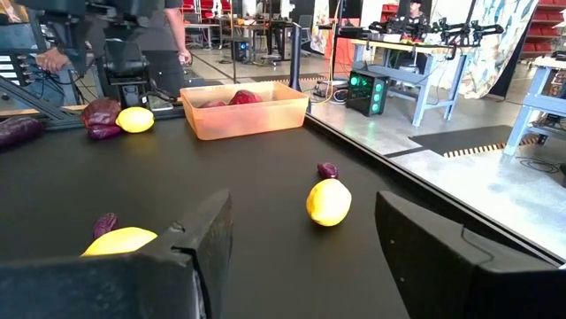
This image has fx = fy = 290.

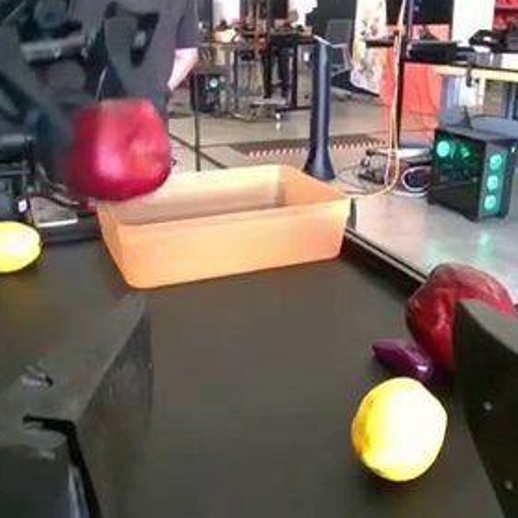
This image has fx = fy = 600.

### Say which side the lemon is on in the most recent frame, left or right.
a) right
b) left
a) right

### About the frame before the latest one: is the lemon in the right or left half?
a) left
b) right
a) left

